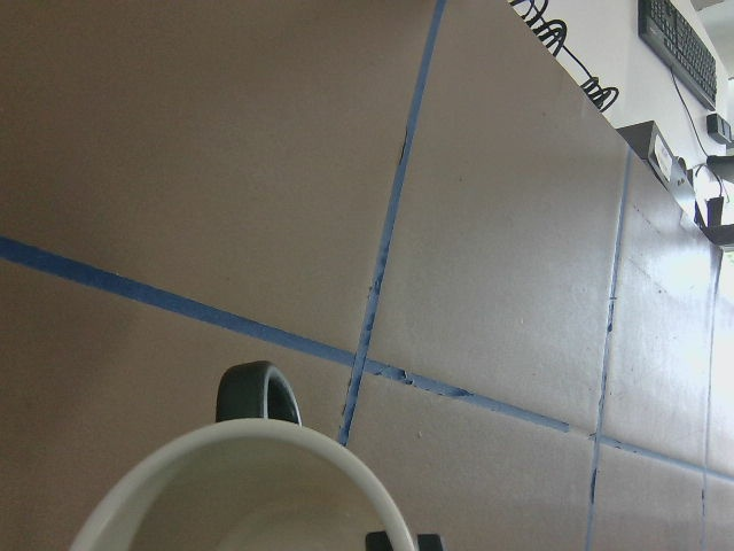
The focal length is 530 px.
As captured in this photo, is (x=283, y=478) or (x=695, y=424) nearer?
(x=283, y=478)

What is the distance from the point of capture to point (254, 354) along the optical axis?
0.34 m

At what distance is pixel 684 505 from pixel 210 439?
0.89 meters

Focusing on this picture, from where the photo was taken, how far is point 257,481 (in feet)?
0.58

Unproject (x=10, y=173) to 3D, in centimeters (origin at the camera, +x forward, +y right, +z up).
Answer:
(25.5, -17.1, 5.0)

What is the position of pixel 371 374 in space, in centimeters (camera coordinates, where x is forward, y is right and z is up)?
(40.2, 0.3, -7.3)

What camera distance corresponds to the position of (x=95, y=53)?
0.28m

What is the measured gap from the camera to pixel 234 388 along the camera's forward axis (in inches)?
6.99

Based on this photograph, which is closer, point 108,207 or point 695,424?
point 108,207

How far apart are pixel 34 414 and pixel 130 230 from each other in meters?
0.10

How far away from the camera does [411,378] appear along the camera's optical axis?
430 millimetres

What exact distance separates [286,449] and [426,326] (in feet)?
0.96

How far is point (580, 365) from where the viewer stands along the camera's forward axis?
0.61 m

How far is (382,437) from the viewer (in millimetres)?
407

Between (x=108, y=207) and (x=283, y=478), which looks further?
(x=108, y=207)

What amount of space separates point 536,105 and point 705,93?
1.00m

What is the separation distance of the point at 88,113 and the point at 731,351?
3.652 feet

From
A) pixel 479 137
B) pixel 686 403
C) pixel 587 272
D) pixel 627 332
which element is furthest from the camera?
pixel 686 403

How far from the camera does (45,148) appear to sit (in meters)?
0.27

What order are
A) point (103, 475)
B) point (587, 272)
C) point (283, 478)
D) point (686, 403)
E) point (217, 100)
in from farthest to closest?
point (686, 403)
point (587, 272)
point (217, 100)
point (103, 475)
point (283, 478)

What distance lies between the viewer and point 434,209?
1.501ft

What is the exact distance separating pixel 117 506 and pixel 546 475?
50.6 cm

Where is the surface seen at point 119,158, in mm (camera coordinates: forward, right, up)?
(289, -134, 64)
